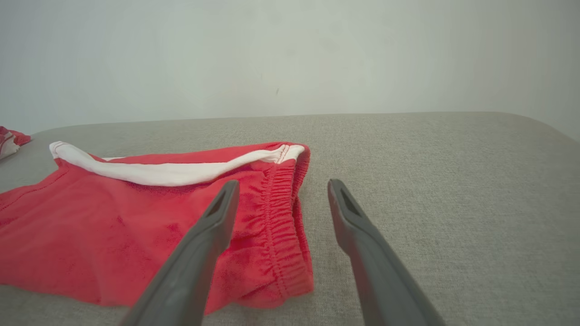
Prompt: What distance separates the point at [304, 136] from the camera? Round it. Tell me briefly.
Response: 31 cm from the camera.

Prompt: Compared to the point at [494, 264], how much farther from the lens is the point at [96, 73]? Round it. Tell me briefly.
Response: Roughly 41 cm farther from the camera.

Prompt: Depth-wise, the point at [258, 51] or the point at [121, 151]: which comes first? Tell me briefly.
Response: The point at [121, 151] sits closer.

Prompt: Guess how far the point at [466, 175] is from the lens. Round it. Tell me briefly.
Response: 22 cm or so.

